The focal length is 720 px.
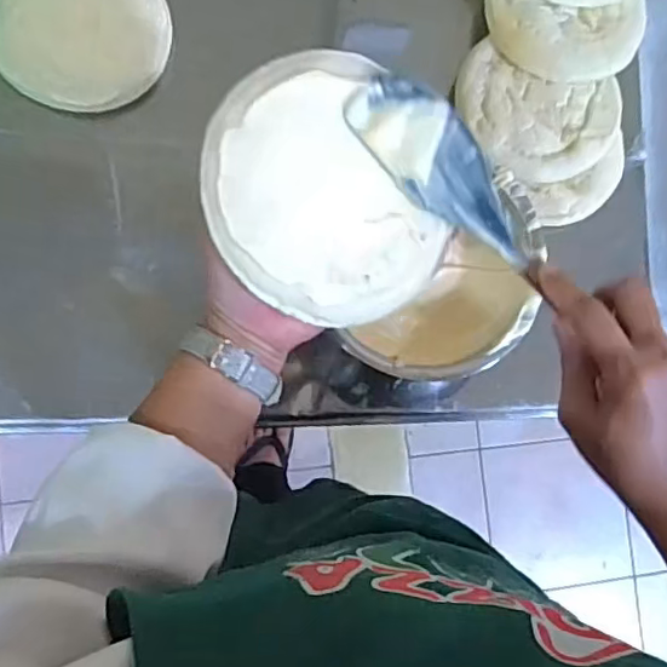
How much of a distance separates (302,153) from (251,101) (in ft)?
0.124

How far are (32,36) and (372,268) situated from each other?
39.2 centimetres

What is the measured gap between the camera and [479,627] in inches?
10.05

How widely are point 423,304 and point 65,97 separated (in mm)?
346

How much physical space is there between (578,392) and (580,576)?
1161mm

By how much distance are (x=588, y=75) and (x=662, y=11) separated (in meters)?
0.198

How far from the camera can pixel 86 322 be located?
0.640m

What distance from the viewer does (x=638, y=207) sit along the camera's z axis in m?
0.690

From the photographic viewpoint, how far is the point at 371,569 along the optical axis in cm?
30.5

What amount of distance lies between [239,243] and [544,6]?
0.432m

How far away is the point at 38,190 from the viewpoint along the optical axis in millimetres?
648

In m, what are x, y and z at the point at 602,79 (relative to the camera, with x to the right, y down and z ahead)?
(0.250, -0.232, 0.668)

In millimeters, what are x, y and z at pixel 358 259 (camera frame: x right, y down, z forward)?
(16, -42, 425)

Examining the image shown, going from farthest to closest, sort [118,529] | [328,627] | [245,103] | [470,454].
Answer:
[470,454] → [245,103] → [118,529] → [328,627]

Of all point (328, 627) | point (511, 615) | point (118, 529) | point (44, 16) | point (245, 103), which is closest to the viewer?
point (328, 627)

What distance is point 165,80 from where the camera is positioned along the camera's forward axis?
67.5cm

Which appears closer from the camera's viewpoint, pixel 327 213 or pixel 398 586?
pixel 398 586

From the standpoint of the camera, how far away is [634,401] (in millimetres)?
368

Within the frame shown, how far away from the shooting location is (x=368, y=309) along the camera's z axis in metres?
0.441

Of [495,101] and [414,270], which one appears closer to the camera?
[414,270]

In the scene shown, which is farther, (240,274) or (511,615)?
(240,274)

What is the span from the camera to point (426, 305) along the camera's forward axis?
622mm

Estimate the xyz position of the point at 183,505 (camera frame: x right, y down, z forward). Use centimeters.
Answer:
(-8.0, 9.4, 38.8)
